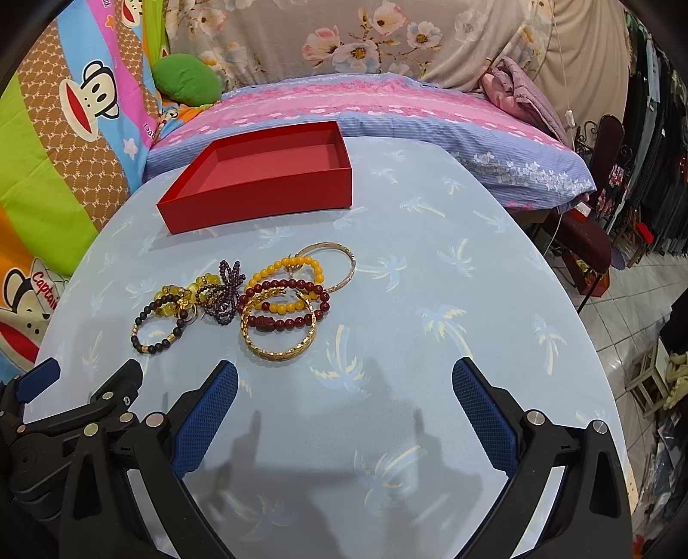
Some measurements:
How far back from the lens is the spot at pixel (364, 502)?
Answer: 12 centimeters or so.
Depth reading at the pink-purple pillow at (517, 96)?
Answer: About 63 centimeters.
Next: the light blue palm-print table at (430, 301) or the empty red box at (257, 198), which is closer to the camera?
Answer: The nearer one is the light blue palm-print table.
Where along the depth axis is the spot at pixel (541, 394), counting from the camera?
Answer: It's about 15 centimeters away.
